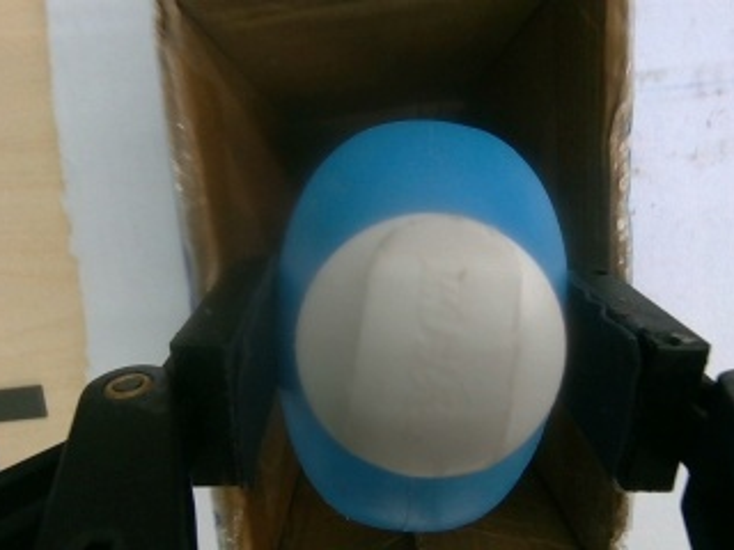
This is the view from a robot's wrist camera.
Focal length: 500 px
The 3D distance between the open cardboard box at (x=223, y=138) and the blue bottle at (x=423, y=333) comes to 9.0 centimetres.
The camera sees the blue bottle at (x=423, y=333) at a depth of 7.4 centimetres.
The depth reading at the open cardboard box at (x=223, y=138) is 13.5 centimetres.
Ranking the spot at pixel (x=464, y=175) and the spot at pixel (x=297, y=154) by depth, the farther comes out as the spot at pixel (x=297, y=154).
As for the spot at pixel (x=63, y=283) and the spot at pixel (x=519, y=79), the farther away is the spot at pixel (x=63, y=283).
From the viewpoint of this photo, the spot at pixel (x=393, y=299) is 7.4 centimetres away.
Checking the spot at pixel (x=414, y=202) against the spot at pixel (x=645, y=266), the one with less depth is the spot at pixel (x=414, y=202).
